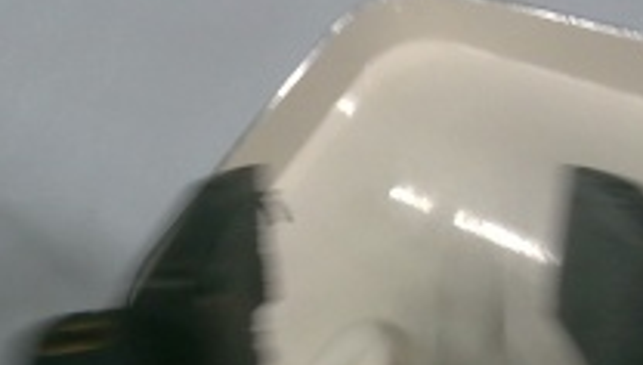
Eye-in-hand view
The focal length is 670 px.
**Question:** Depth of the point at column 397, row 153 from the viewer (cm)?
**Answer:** 21.2

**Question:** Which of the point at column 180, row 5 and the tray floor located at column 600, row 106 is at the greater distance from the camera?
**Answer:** point at column 180, row 5

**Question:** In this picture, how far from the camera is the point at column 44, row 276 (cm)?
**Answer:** 24.7

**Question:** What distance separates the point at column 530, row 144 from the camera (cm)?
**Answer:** 19.4

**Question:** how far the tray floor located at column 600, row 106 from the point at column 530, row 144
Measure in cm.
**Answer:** 2.3

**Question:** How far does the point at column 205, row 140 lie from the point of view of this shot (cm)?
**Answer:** 25.3

